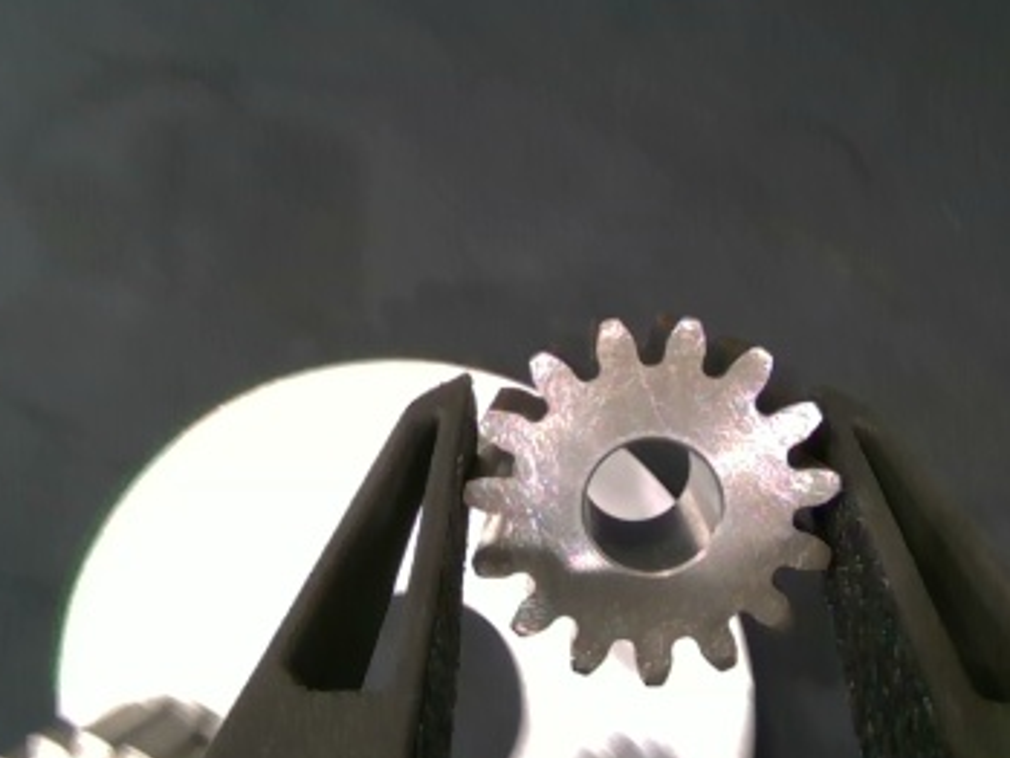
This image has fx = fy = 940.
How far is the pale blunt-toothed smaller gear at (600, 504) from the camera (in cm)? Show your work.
True span ≈ 4.0 cm
Endpoints: (476, 509), (832, 495)
Span in the image = √((832 − 476)² + (509 − 495)²) = 356 px
Depth = focal length × true span ÷ span in the image = 940 × 4.0 ÷ 356 = 10.6 cm
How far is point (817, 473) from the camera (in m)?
0.11
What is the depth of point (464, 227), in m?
0.20
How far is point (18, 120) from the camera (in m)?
0.20
